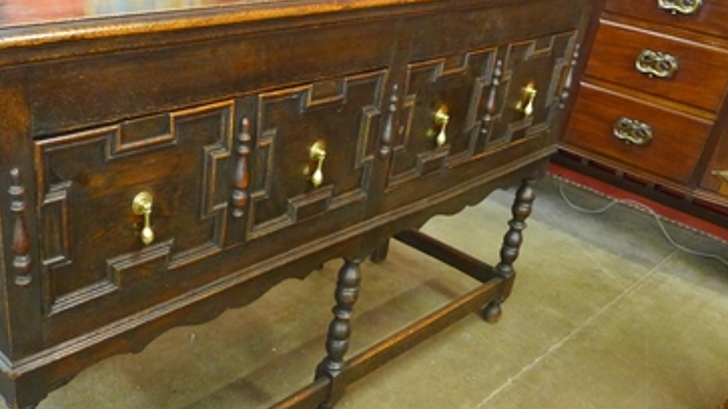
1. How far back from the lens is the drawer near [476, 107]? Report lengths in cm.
From the lens, the drawer near [476, 107] is about 227.7 cm away.
